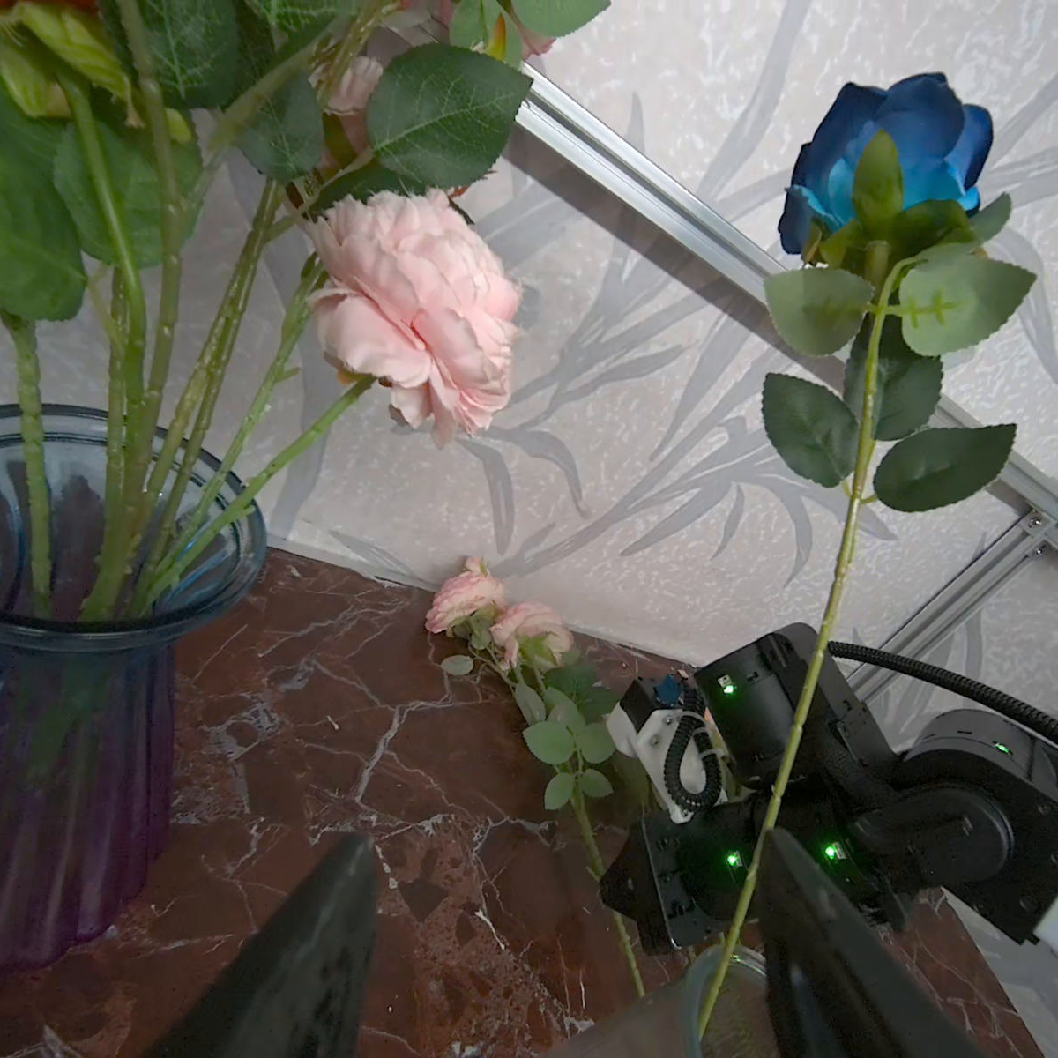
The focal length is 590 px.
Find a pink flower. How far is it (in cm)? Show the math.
Location: (418, 302)
Opposite edges: (345, 370), (490, 249)
Apparent size = sqrt((490 - 345)**2 + (370 - 249)**2) = 189 px
True size ~ 5.8 cm
Distance from the camera = focal length * true size / apparent size = 590 * 5.8 / 189 = 18.1 cm
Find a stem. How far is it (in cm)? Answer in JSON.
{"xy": [41, 531], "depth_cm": 20.8}
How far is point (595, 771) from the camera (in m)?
0.497
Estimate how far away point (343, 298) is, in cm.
18.2
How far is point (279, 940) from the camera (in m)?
0.071
